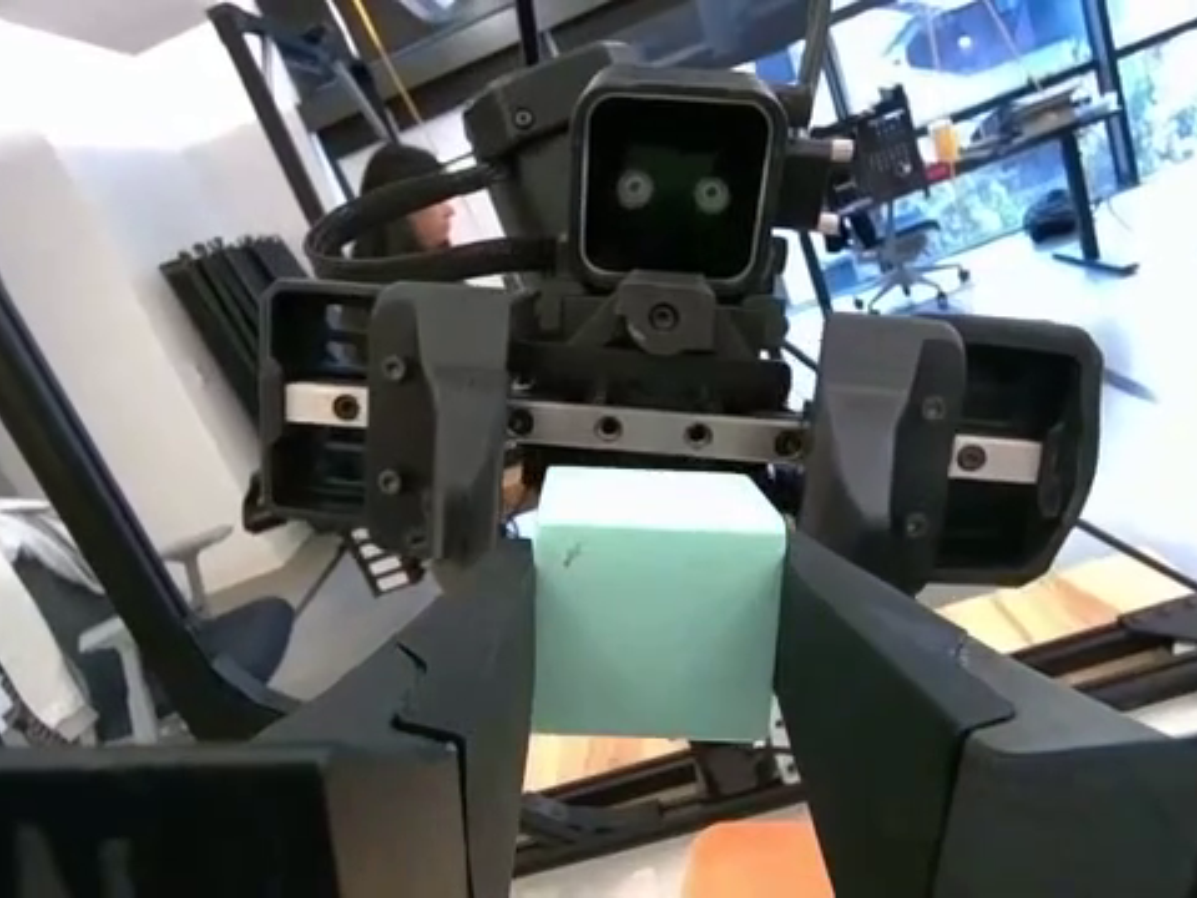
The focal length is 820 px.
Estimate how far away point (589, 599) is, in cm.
10.2
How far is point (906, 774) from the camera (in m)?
0.073
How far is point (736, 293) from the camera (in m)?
0.192
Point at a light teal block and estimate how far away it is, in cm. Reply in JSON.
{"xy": [659, 540], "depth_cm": 10.1}
